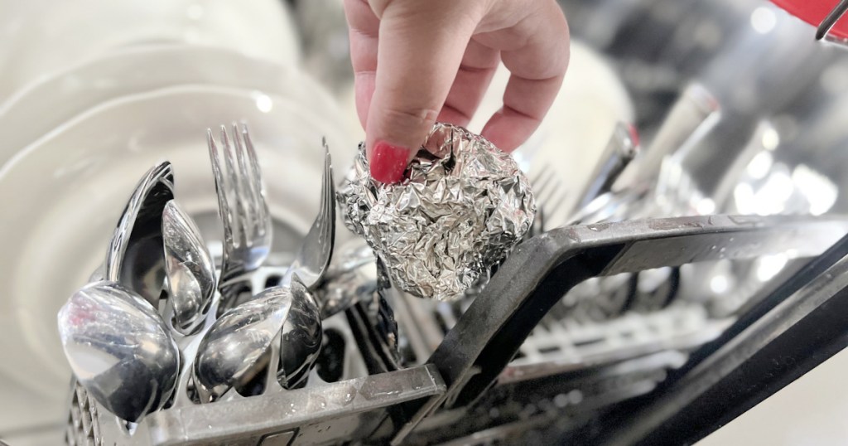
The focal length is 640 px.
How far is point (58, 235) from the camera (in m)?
0.302
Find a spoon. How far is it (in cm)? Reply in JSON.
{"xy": [142, 236], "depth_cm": 23.5}
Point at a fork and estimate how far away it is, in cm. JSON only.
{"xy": [240, 208], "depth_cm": 27.7}
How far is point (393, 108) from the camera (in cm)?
20.4
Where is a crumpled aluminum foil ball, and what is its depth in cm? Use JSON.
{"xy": [442, 213], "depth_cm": 23.1}
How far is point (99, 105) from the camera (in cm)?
31.2
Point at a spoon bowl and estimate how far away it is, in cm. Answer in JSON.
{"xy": [119, 349], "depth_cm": 18.7}
